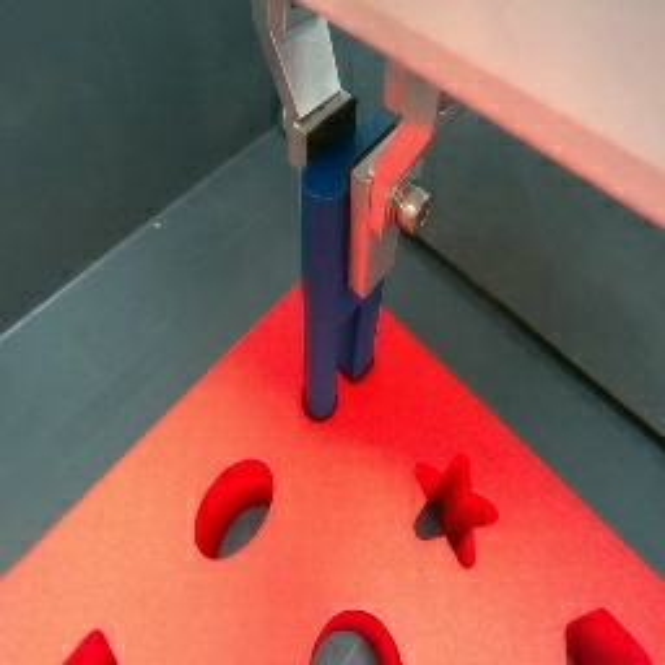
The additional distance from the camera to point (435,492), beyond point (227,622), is 3.9cm.
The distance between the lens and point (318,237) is 12.6cm.
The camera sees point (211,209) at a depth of 32.3cm.
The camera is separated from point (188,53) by 28.9cm.
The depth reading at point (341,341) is 19.1cm.
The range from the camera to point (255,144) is 36.3cm.
